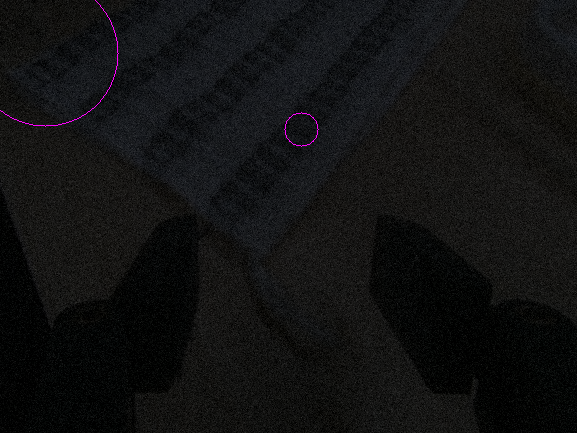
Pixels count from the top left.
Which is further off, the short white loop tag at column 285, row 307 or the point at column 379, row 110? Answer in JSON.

{"result": "point at column 379, row 110"}

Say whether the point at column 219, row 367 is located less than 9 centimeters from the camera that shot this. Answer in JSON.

{"result": false}

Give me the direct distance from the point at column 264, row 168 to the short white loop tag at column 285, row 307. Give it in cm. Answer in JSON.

{"result_cm": 5.4}

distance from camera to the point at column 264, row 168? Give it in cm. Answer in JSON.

{"result_cm": 15.1}

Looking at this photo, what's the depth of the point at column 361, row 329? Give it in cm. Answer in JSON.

{"result_cm": 12.5}

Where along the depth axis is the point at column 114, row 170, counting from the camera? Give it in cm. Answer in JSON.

{"result_cm": 14.6}

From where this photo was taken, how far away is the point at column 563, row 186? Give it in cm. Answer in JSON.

{"result_cm": 16.3}

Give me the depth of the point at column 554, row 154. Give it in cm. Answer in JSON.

{"result_cm": 17.1}

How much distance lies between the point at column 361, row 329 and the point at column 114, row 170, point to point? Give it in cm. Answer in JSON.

{"result_cm": 10.7}

